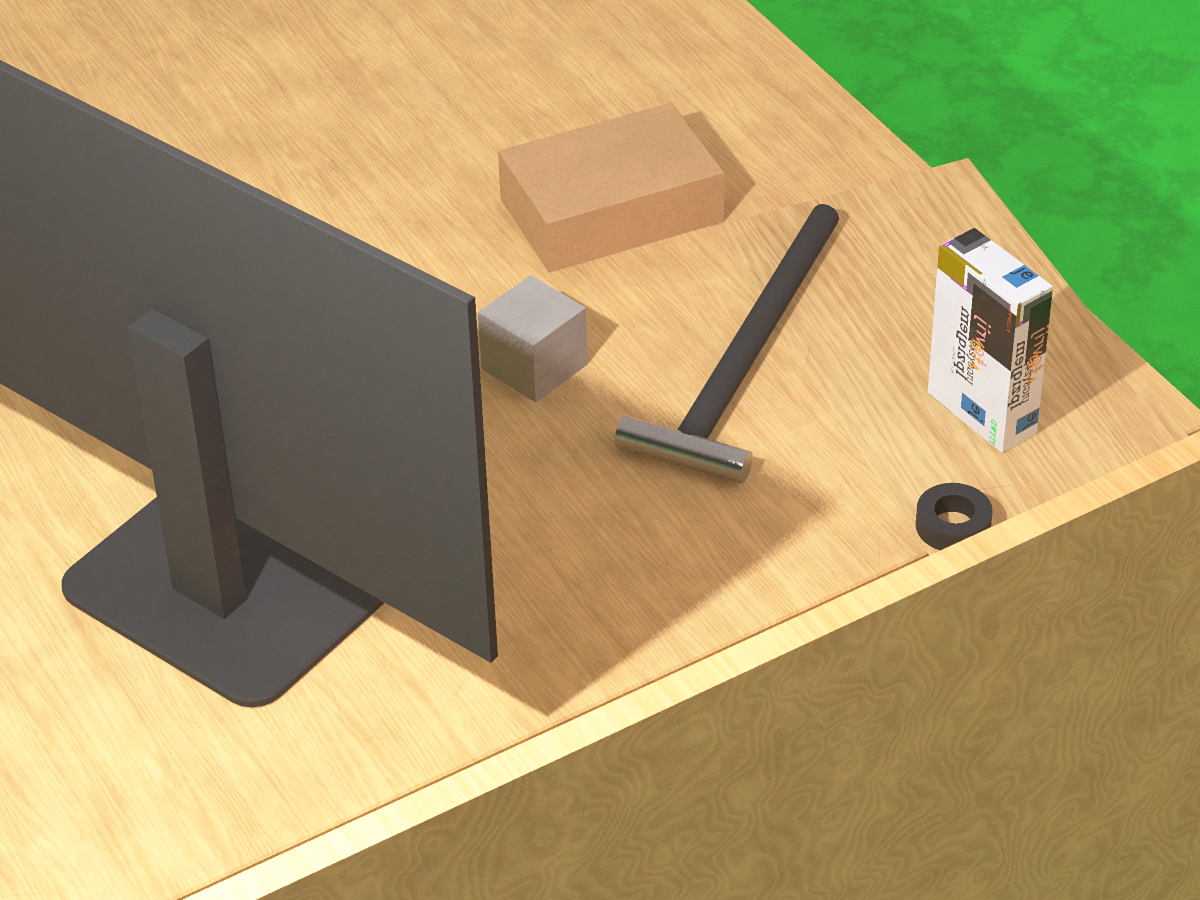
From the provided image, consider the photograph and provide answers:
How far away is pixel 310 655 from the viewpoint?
225.2cm

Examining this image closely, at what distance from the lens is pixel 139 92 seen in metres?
2.789

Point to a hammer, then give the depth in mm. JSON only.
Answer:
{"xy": [731, 369], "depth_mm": 2455}

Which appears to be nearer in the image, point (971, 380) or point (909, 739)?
point (909, 739)

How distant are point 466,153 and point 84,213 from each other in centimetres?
64.9

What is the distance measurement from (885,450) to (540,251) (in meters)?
0.376

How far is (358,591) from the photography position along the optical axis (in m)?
2.300

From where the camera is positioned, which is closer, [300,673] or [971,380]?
[300,673]

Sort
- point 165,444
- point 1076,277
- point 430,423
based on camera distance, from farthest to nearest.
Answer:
point 1076,277
point 165,444
point 430,423

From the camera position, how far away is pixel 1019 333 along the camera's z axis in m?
2.325

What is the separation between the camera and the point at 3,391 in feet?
8.168

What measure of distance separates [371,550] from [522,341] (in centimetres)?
35.0

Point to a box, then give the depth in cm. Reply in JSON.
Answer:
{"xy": [989, 339], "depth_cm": 235.4}

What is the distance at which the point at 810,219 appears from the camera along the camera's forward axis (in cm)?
259.5

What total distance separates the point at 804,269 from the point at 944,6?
1.491 metres

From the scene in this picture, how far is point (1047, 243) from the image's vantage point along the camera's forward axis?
359.3cm

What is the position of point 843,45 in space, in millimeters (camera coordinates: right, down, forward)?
(319, -531, 3894)

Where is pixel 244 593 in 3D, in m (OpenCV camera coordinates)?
(-0.274, 0.111, 2.289)

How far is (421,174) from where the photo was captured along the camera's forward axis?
2.691 meters
